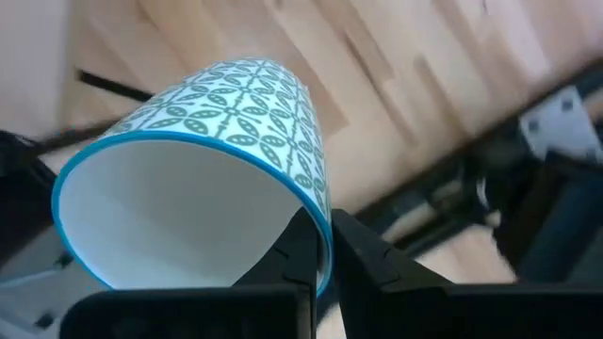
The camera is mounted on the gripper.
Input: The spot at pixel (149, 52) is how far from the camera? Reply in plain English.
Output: Roughly 0.282 m from the viewpoint.
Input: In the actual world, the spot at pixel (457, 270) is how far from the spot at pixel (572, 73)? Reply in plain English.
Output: It's about 0.224 m.
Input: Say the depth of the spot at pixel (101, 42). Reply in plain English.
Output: 0.280 m.
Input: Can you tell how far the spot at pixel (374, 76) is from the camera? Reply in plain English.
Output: The camera is 0.284 m from the spot at pixel (374, 76).
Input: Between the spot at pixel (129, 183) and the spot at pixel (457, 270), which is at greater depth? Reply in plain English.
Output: The spot at pixel (457, 270), it's more distant.
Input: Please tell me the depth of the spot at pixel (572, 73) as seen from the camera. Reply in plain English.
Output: Around 0.279 m.
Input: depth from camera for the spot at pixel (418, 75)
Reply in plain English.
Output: The depth is 0.283 m.
